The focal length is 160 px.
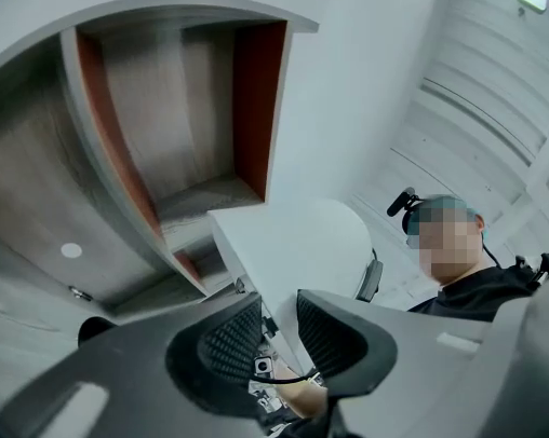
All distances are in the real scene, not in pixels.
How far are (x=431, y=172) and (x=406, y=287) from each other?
1.462 meters

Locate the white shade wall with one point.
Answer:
(292,248)

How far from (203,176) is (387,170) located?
1749 millimetres

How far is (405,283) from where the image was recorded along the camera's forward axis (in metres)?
1.649

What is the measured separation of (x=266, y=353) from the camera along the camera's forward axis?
0.313m

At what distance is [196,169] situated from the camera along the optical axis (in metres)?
0.324

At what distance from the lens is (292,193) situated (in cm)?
69.6

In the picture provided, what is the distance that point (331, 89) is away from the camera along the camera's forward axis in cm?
40.0

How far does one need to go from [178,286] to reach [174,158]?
408 mm

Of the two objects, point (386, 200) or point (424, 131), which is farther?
point (386, 200)

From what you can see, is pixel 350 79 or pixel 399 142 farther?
pixel 399 142

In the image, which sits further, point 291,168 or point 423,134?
point 423,134

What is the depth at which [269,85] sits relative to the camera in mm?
183

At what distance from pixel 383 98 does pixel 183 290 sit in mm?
1193

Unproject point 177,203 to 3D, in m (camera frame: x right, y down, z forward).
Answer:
(-0.197, -0.031, 0.306)

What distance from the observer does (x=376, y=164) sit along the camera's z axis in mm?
1265

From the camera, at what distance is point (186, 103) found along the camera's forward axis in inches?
8.69

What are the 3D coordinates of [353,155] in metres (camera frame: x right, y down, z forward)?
(0.455, -0.364, 0.839)
